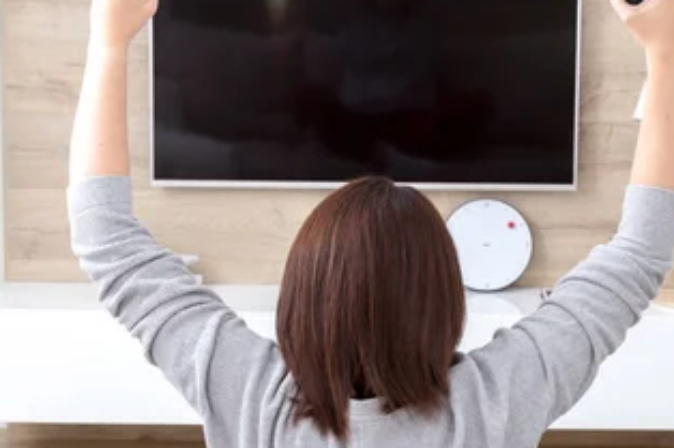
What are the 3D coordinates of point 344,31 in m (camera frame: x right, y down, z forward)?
(0.02, -0.54, 4.52)

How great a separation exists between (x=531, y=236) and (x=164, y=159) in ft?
3.54

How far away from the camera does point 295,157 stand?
4588 mm

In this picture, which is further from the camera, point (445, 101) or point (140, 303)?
point (445, 101)

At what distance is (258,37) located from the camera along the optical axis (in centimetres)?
453

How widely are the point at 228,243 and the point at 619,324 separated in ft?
9.39

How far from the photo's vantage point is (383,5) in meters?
4.50

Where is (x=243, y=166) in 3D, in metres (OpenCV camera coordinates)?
(-0.27, -0.17, 4.60)

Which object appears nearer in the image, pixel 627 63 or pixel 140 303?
pixel 140 303

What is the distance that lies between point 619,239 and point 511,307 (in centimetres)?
251

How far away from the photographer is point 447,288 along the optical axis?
178cm

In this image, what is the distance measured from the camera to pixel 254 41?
4.53 meters

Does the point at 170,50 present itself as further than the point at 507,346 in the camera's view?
Yes

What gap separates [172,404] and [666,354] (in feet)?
4.44

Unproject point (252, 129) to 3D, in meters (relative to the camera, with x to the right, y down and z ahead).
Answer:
(-0.24, -0.27, 4.58)

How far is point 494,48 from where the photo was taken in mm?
4519

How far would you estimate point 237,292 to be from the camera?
4622mm

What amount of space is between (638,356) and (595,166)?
590 millimetres

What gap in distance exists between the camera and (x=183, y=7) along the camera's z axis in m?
4.52

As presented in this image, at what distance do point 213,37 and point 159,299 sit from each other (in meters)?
2.72

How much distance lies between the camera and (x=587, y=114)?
4.58 metres
